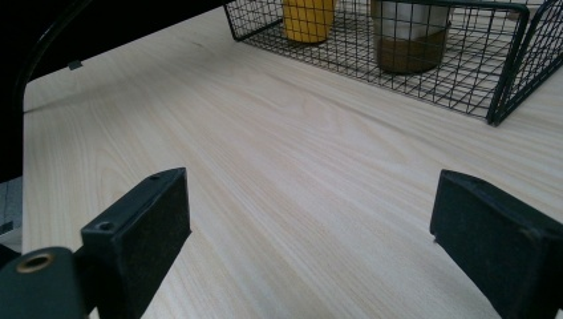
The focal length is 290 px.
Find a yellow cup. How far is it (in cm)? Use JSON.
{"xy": [307, 13], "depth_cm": 34.4}
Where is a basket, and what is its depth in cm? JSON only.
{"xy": [418, 57], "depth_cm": 25.9}
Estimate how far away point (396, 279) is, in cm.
14.1
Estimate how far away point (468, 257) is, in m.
0.082
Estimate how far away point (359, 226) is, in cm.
16.6
